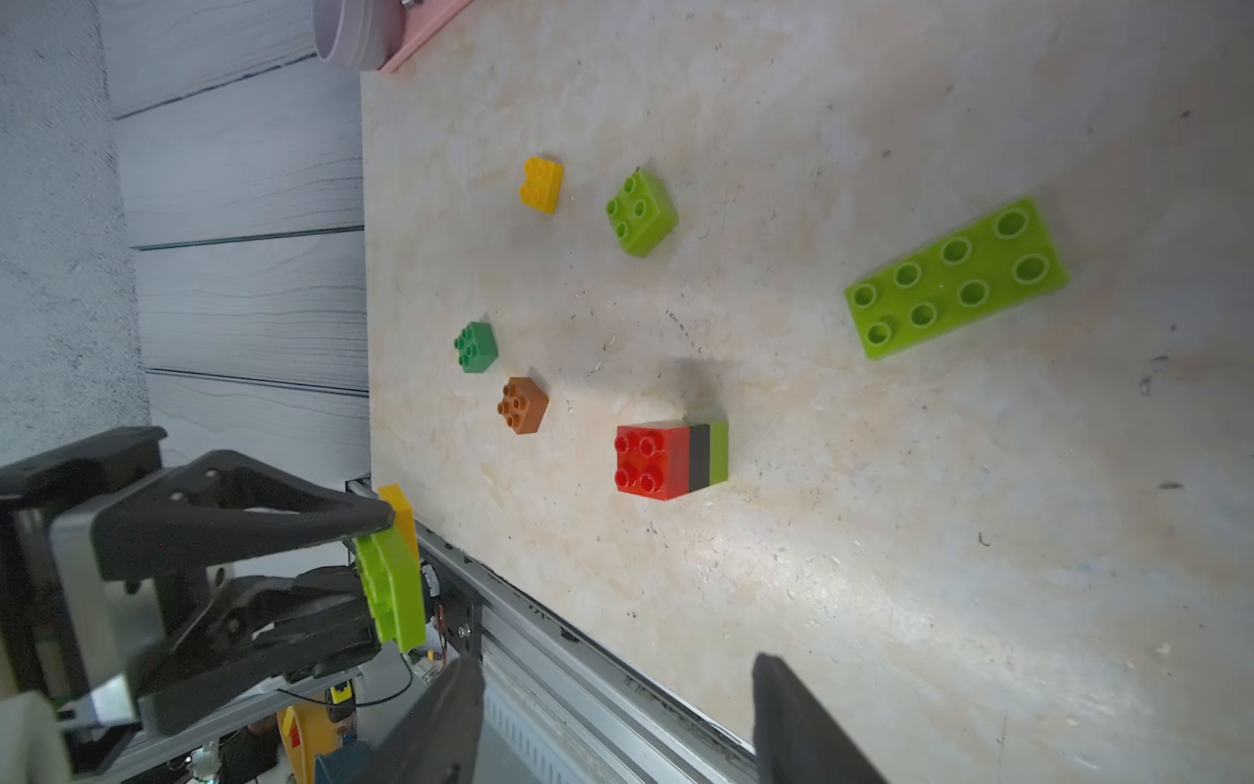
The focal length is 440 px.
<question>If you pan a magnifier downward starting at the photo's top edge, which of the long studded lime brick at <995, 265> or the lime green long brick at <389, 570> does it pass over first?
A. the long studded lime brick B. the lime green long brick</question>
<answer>A</answer>
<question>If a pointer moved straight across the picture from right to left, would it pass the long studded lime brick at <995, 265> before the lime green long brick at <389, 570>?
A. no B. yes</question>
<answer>B</answer>
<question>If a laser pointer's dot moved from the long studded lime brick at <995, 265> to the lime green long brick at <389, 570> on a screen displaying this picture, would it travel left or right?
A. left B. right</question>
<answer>A</answer>
